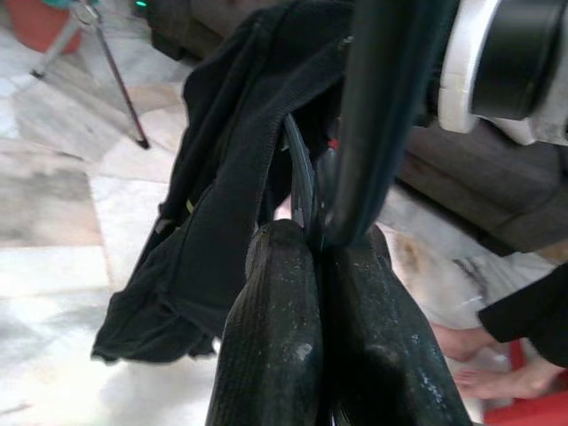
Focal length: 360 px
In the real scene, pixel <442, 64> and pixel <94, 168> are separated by 1051 mm, point to point.
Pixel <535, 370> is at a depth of 947 mm.
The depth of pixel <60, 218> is 883 mm.
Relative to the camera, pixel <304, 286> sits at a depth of 62 mm.
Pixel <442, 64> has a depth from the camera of 148 mm.
